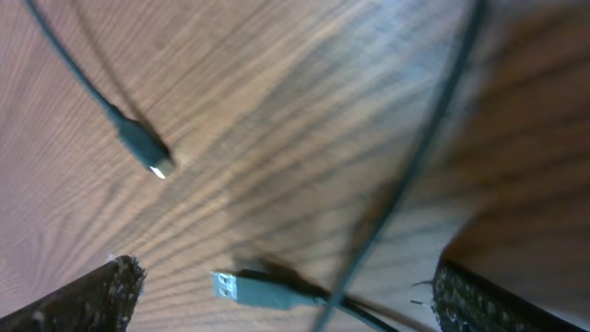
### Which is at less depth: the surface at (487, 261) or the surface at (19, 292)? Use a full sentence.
Between the surface at (19, 292) and the surface at (487, 261), the nearer to the camera turns out to be the surface at (487, 261).

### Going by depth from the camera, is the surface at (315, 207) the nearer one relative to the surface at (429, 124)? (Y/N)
N

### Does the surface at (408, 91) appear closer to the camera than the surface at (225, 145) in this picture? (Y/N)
Y

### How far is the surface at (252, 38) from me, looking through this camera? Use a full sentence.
Looking through the camera, the surface at (252, 38) is about 104 mm away.

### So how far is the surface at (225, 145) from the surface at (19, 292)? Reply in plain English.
Straight-line distance, the surface at (225, 145) to the surface at (19, 292): 476 mm.

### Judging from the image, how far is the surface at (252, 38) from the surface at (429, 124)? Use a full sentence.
Going straight from the surface at (252, 38) to the surface at (429, 124) covers 65 mm.

